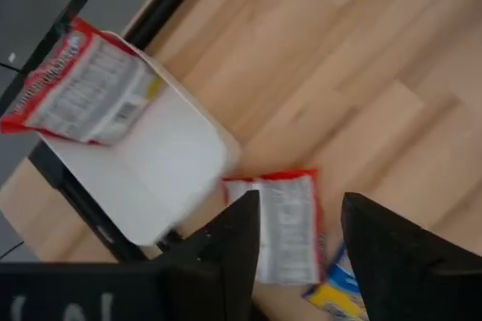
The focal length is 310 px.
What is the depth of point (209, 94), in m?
0.365
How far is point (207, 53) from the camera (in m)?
0.365
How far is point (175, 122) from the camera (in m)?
0.366
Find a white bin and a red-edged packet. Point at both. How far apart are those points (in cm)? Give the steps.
White bin: pixel (148, 178), depth ~ 37.1 cm
Red-edged packet: pixel (292, 236), depth ~ 31.8 cm
Difference in the image plane ~ 18.0 cm
Depth difference = 37.1 - 31.8 = 5.3 cm
Straight-line distance = sqrt(difference in the image plane**2 + depth difference**2) = sqrt(18.0**2 + 5.3**2) = 18.8 cm
